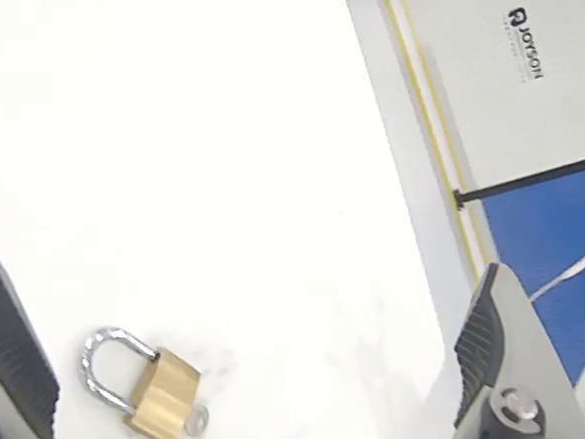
What would you say the width of the small brass padlock near (x=161, y=406) is (inches)? Just the number. 1.6
depth of the small brass padlock near (x=161, y=406)
Use inches. Just the number. 10.4
